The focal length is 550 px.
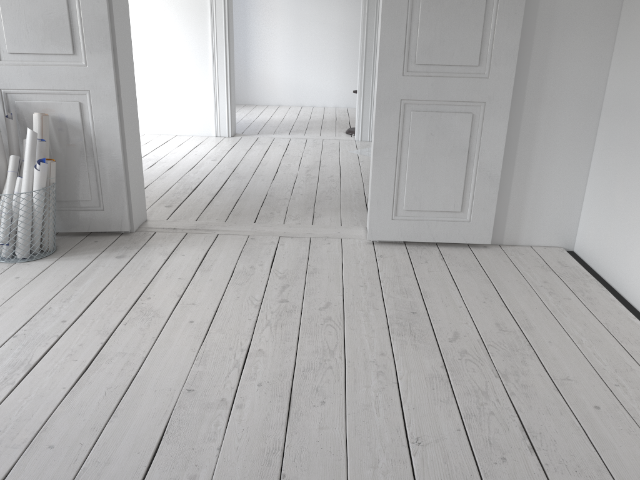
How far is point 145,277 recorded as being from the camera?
254 centimetres

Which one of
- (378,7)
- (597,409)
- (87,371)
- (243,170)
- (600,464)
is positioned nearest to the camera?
(600,464)

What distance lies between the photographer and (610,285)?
104 inches

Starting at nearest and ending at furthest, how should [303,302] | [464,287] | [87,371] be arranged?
[87,371] → [303,302] → [464,287]

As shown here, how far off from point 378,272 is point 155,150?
3199 millimetres

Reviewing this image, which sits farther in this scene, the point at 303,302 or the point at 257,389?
the point at 303,302

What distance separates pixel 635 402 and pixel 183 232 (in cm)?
229

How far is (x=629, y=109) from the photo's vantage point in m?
2.53

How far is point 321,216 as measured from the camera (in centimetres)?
345

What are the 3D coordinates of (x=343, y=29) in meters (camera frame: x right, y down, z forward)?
(0.34, -3.06, 8.13)

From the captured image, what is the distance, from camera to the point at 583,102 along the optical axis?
279 centimetres

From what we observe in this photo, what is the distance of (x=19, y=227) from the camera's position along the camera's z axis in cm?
264

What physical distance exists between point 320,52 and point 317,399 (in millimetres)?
7297

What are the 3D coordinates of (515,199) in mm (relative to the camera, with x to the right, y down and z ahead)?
(1050, -209, 2969)

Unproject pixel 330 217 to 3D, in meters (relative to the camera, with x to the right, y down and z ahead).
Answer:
(0.07, -0.13, 3.43)

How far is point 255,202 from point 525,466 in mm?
2558

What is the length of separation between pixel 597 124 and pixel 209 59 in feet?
13.2

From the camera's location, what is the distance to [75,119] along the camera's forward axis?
280 centimetres

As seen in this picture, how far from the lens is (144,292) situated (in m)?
2.40

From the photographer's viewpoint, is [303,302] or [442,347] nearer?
[442,347]

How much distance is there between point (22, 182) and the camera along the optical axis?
2.61 m

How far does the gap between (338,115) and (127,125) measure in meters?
5.08
